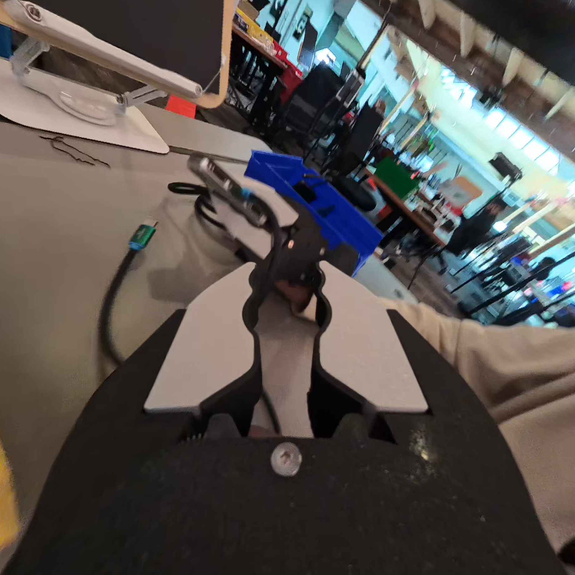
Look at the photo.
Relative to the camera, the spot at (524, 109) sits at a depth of 451.4 centimeters.
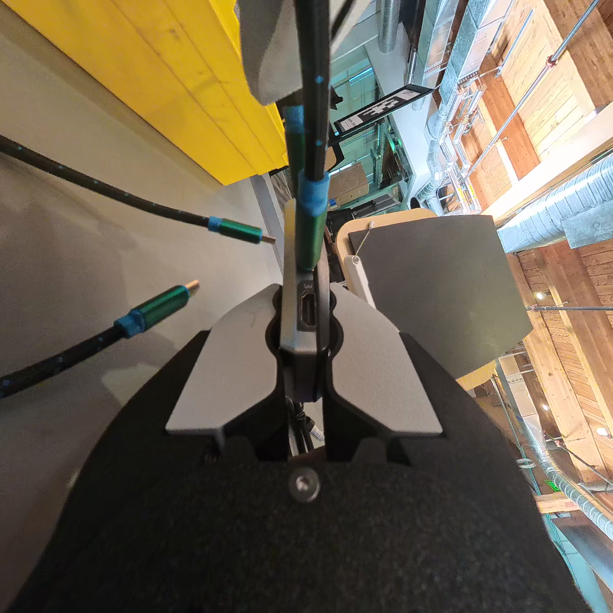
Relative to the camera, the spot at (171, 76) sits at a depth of 19.6 centimeters.
